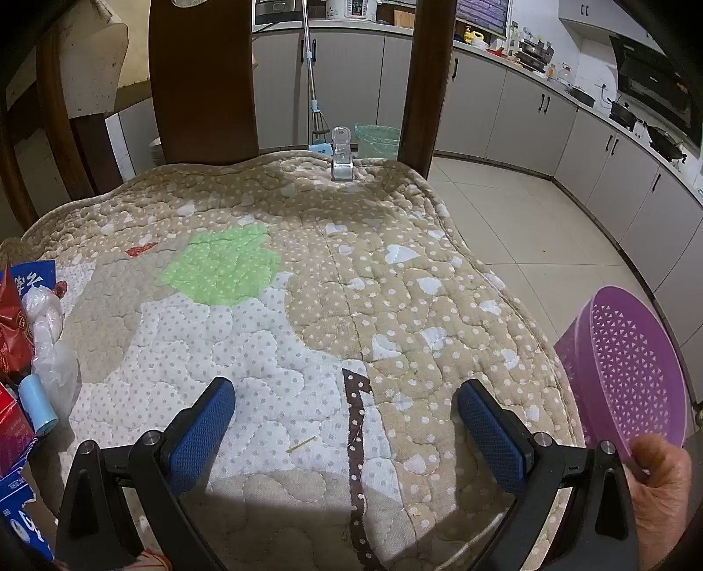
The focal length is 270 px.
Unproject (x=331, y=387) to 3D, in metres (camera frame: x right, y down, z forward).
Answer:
(-0.007, 0.041, 0.125)

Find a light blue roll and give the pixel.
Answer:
(38, 406)

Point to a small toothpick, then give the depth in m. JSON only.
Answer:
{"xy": [301, 444], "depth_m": 0.103}

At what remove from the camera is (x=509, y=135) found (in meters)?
1.233

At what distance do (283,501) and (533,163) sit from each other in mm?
2172

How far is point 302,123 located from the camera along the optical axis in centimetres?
115.0

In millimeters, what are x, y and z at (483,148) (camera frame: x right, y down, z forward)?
(861, -969, 1333)

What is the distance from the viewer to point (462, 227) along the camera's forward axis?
102.0 cm

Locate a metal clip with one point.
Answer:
[342,154]

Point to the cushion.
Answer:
(352, 281)

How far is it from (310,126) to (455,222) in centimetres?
87.1

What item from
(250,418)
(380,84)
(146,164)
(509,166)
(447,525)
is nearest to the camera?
(447,525)

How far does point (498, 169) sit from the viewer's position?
61.57 inches

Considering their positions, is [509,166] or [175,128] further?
[509,166]

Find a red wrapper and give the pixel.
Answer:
(16,325)

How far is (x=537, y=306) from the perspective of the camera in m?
0.793

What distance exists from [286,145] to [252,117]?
4.332ft

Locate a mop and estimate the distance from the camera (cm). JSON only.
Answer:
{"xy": [314, 88], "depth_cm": 97.2}

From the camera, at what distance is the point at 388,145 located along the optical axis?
976mm

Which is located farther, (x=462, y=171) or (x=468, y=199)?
(x=462, y=171)

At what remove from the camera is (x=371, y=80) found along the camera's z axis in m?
0.984

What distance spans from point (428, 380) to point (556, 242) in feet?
4.868

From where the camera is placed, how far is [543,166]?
140.3 cm
